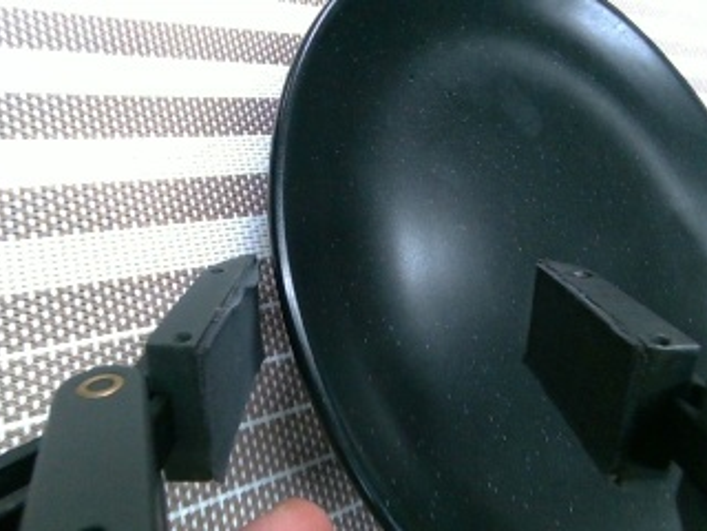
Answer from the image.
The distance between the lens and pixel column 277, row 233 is 8.8 cm.
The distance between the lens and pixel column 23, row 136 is 10.5 cm.
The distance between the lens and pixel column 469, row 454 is 11.2 cm.
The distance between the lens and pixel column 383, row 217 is 12.3 cm.
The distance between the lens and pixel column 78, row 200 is 10.7 cm.
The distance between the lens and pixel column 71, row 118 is 11.1 cm.
